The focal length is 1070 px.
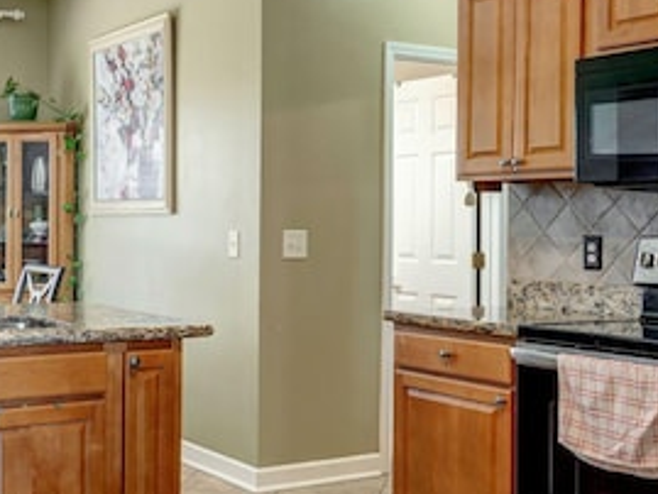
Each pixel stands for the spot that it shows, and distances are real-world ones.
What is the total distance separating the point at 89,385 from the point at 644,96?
5.69ft

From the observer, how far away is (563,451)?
9.85 feet

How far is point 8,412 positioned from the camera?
2.70m

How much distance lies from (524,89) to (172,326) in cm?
140

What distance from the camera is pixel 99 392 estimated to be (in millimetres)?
2845

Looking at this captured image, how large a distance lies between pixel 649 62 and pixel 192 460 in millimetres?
2924

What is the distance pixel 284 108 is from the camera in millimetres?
4701

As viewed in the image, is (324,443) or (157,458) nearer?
(157,458)

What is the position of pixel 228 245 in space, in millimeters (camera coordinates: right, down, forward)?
(-454, -4, 4824)

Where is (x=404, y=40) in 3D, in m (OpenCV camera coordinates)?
(0.34, -0.96, 5.11)

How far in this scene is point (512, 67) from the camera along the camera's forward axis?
3.59 m

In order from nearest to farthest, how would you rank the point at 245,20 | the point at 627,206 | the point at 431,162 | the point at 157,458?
the point at 157,458 < the point at 627,206 < the point at 245,20 < the point at 431,162

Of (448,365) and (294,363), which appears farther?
(294,363)

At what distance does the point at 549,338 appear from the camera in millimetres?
3043

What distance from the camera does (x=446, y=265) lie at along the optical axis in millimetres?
5442

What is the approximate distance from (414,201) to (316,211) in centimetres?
96

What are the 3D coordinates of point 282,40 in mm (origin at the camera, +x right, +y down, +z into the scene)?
(-207, -891, 4692)

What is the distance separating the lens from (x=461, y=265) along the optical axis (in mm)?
5366

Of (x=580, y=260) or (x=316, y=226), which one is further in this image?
(x=316, y=226)

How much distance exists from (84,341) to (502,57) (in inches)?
67.0

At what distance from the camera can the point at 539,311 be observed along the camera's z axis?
3.83m

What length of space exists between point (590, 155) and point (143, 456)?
5.16 feet

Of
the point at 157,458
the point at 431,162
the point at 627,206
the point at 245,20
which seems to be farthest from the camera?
the point at 431,162
